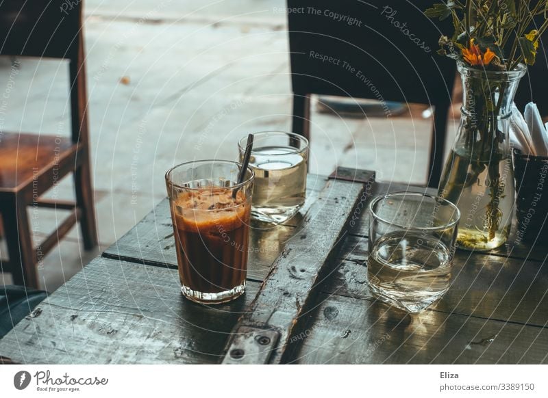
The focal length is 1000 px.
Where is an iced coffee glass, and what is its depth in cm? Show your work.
Location: (211, 228)
Edges: (207, 160), (214, 302)
Span in the image = √((214 - 207)² + (302 - 160)²) = 142 px
Physical span ≈ 12.2 cm
Depth = focal length × physical span / span in the image = 1000 × 12.2 / 142 = 85.9 cm
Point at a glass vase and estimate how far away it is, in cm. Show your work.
Location: (482, 158)
Edges: (477, 249), (488, 71)
Span in the image = √((488 - 477)² + (249 - 71)²) = 178 px
Physical span ≈ 16.5 cm
Depth = focal length × physical span / span in the image = 1000 × 16.5 / 178 = 92.7 cm
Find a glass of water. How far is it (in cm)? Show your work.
Location: (411, 248)
Edges: (405, 310), (416, 193)
Span in the image = √((416 - 405)² + (310 - 193)²) = 118 px
Physical span ≈ 10.1 cm
Depth = focal length × physical span / span in the image = 1000 × 10.1 / 118 = 85.6 cm
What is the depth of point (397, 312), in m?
0.858
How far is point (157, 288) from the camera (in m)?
0.890
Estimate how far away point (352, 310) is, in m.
0.862
